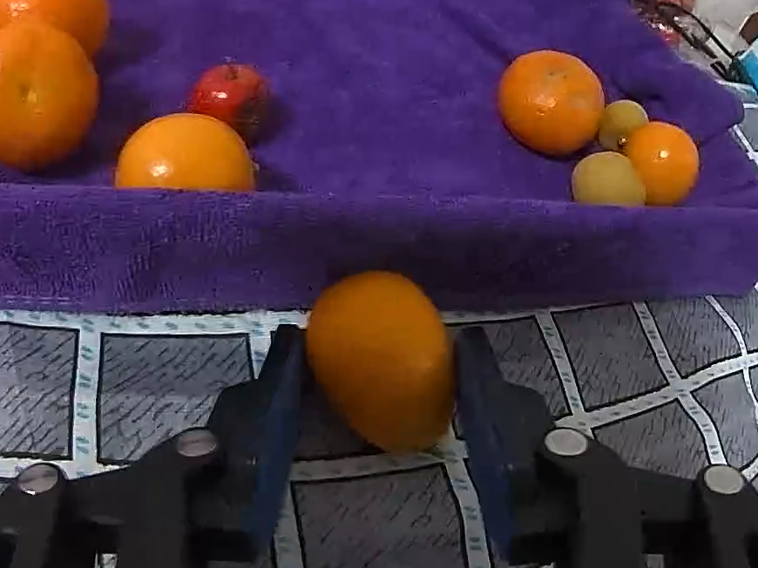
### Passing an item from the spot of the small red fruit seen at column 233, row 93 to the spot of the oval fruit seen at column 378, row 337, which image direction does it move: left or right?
right

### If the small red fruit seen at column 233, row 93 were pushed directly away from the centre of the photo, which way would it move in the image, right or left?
left

